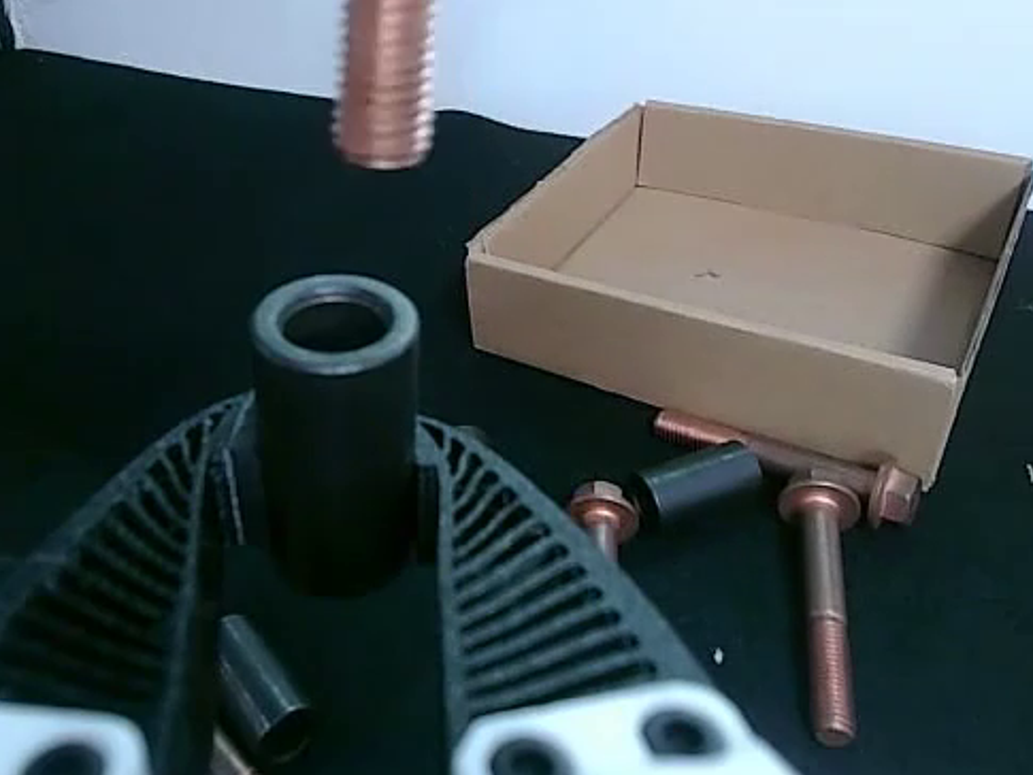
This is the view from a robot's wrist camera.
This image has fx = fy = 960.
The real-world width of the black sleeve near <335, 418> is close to two centimetres.
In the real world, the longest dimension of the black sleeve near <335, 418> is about four centimetres.
